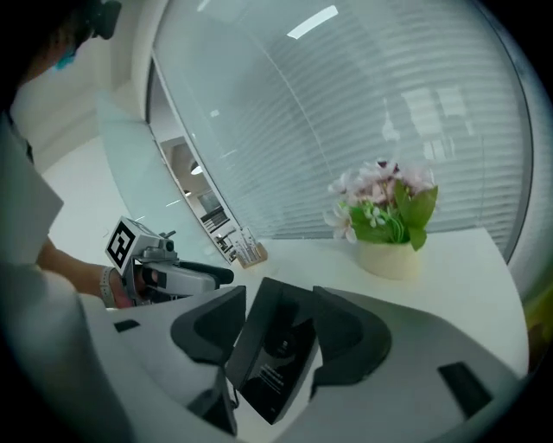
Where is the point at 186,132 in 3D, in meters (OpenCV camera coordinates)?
(-0.487, -0.462, 0.533)

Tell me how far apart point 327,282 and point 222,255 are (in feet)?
5.283

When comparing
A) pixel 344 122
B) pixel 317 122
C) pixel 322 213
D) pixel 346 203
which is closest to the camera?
pixel 346 203

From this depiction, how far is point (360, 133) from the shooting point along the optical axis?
0.720 ft

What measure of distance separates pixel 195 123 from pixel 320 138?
1.912 ft

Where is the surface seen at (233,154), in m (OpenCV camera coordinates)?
(-0.171, -0.253, 0.462)

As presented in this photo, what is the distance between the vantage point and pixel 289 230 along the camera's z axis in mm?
521

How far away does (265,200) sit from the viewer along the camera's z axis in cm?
50.5

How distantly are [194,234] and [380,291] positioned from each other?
1.694 m

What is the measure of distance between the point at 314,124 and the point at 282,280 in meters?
0.415

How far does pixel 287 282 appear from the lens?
13.16 inches

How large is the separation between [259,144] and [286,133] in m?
0.103

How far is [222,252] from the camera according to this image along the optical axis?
158.0 centimetres

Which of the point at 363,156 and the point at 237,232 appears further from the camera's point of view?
the point at 237,232

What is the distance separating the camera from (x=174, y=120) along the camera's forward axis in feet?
4.016

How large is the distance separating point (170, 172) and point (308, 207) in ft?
5.353

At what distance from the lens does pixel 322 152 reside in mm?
294

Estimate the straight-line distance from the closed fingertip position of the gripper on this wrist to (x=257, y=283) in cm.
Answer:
31.7

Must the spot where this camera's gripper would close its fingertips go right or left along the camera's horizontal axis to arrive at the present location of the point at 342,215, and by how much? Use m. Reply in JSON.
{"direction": "right", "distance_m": 0.112}

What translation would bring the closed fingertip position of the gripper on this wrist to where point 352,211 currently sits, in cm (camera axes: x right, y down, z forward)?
(12.4, -6.5, 7.9)

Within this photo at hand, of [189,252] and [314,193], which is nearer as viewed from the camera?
[314,193]

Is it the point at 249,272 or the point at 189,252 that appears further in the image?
the point at 189,252

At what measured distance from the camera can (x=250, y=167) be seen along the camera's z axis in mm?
455

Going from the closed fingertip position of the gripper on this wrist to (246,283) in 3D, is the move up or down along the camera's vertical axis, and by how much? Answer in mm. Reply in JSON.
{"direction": "down", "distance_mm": 159}

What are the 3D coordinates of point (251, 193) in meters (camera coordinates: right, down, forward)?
(-0.112, -0.110, 0.533)

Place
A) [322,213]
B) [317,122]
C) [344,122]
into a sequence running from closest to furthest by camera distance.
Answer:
[344,122] → [317,122] → [322,213]

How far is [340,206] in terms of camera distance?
7.80 inches
